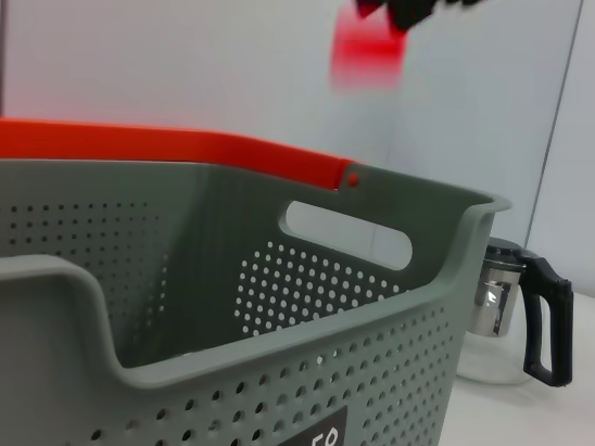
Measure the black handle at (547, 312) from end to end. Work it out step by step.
True size ≈ 10.9 cm
Edge pixels: (544, 258), (552, 385)
Apparent size = √((552 - 544)² + (385 - 258)²) = 127 px
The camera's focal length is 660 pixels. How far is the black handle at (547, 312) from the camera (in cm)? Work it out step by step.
Depth = focal length · true size / apparent size = 660 · 10.9 / 127 = 56.6 cm
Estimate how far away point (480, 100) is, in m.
0.798
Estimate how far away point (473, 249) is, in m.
0.328
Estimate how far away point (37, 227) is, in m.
0.415
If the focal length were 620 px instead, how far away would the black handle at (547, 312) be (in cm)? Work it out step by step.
Depth = focal length · true size / apparent size = 620 · 10.9 / 127 = 53.2 cm
